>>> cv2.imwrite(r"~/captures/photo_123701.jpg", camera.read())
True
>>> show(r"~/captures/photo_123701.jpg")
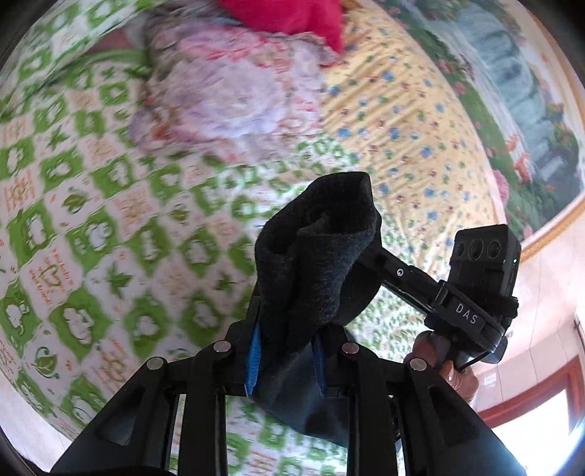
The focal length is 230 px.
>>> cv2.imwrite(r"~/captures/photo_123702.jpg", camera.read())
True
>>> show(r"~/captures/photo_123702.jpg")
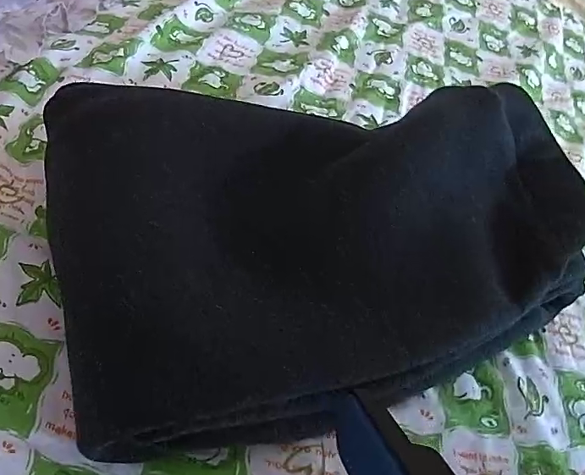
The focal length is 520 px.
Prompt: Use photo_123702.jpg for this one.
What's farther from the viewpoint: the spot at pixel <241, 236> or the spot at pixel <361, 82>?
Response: spot at pixel <361, 82>

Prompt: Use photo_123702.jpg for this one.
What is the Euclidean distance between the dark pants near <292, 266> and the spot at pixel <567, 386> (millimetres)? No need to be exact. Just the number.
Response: 180

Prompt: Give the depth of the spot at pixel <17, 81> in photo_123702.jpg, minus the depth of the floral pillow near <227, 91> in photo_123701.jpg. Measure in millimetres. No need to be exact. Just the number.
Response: 53

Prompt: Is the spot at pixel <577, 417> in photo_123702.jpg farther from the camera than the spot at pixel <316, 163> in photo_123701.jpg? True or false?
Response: False

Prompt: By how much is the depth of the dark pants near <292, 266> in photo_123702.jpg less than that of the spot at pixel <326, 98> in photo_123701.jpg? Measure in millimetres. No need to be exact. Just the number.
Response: 308

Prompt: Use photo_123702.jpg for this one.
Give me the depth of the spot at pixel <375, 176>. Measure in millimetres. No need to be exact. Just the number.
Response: 205

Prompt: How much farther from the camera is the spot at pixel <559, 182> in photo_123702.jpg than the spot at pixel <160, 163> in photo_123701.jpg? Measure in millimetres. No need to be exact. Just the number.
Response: 41

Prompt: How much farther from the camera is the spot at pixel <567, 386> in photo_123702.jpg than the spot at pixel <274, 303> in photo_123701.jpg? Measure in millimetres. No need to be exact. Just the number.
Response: 150

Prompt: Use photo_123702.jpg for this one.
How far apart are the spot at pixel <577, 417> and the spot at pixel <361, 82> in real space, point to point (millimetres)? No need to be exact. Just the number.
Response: 281

